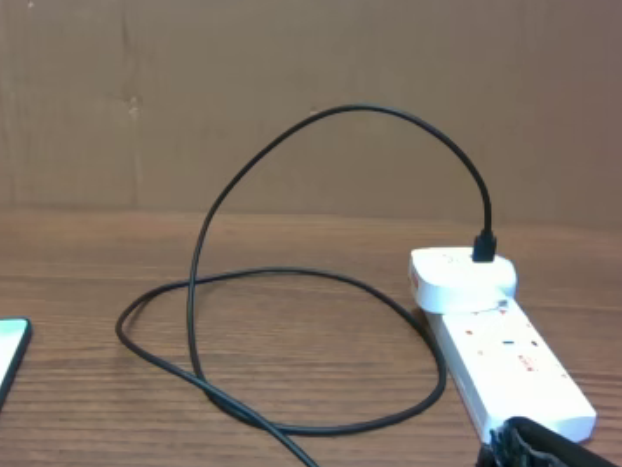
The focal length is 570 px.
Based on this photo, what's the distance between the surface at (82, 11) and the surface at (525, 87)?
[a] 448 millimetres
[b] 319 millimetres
[a] 448 millimetres
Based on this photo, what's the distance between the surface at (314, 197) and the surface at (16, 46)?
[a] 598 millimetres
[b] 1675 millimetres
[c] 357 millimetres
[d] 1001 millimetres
[c] 357 millimetres
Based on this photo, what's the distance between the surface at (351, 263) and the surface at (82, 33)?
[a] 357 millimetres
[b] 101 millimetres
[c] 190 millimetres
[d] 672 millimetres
[a] 357 millimetres
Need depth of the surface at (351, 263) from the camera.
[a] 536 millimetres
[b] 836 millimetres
[a] 536 millimetres
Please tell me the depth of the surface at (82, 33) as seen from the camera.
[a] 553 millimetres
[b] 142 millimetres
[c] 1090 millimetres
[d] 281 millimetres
[a] 553 millimetres
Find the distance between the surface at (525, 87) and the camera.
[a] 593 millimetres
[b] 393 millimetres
[a] 593 millimetres
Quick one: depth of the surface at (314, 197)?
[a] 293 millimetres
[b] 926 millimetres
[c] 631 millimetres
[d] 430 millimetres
[c] 631 millimetres
